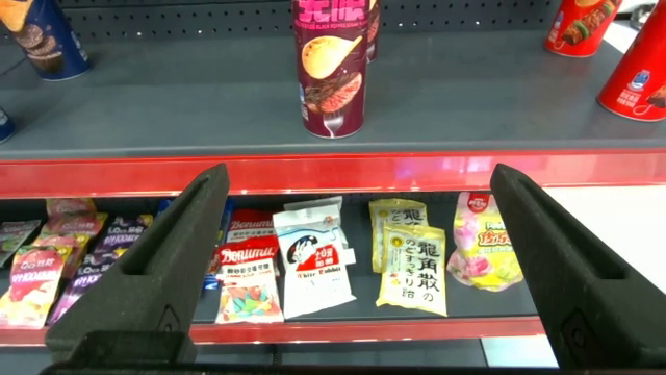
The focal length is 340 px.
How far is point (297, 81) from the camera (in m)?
0.44
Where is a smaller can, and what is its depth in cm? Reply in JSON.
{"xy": [35, 21], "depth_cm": 41.3}
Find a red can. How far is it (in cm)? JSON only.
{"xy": [584, 19], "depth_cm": 44.3}
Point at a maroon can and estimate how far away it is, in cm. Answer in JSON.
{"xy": [329, 20], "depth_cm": 26.5}
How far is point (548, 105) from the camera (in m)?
0.39
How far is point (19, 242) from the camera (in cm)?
77.2
